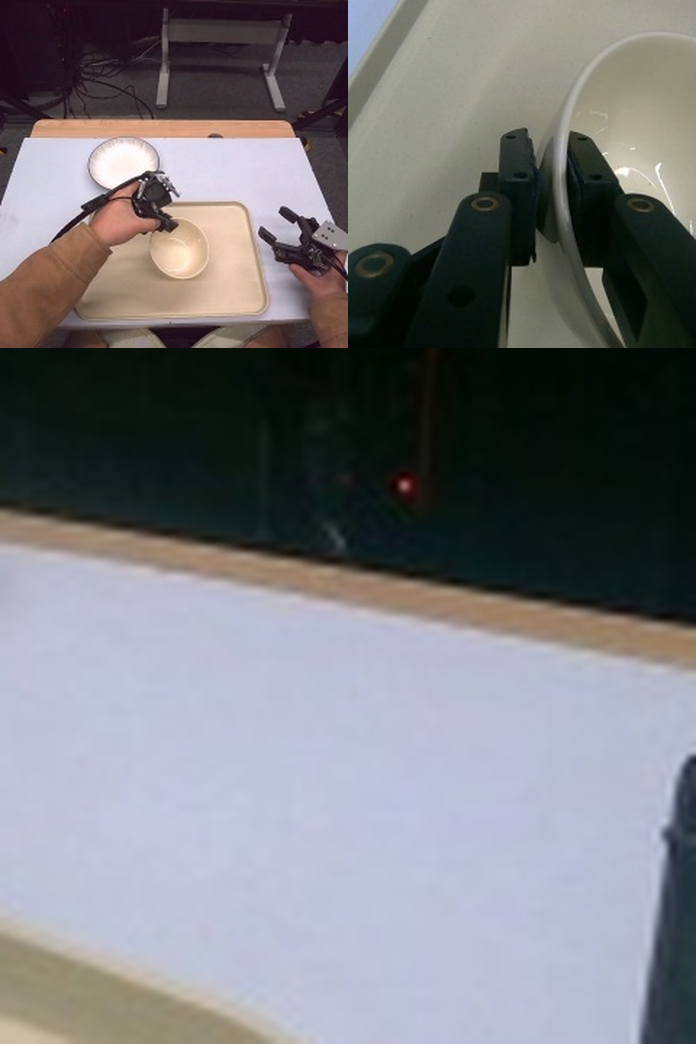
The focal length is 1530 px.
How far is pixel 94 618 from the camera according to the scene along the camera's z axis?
434 mm

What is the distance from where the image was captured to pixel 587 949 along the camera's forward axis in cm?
27.6

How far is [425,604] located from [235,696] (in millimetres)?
158

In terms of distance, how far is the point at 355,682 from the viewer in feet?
1.298

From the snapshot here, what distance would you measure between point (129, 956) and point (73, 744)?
0.310ft

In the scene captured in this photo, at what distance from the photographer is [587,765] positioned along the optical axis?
0.352 meters

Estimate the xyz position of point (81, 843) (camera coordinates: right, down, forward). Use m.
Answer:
(-0.053, 0.029, 0.299)

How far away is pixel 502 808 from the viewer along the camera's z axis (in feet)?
1.075

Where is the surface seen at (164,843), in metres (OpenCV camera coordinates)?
(-0.036, 0.029, 0.302)

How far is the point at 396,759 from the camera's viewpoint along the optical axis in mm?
351

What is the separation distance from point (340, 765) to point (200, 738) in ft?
0.114

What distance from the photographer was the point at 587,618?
0.522 meters

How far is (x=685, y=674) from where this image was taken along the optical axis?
16.25 inches

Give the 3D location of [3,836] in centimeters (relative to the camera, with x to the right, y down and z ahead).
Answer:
(-6.9, 2.8, 29.9)

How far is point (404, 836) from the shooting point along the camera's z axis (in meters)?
0.312
